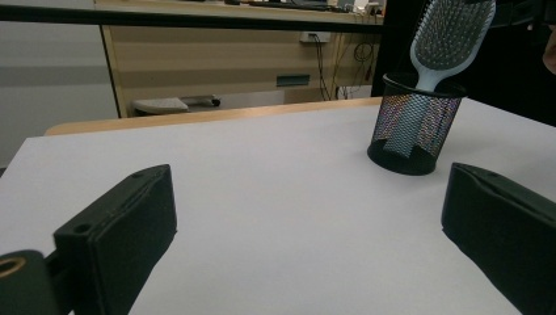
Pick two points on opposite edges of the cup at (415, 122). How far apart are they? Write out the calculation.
Physical span ≈ 9.6 cm
Edges: (404, 174), (423, 91)
Apparent span = √((423 - 404)² + (174 - 91)²) = 85 px
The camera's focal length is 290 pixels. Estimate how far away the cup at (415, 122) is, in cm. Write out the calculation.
Distance = focal length · physical span / apparent span = 290 · 9.6 / 85 = 32.8 cm
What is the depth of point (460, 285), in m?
0.199
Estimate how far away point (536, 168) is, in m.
0.366
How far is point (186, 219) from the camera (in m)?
0.237
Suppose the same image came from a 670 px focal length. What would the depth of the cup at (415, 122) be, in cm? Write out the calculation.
Distance = focal length · physical span / apparent span = 670 · 9.6 / 85 = 75.7 cm
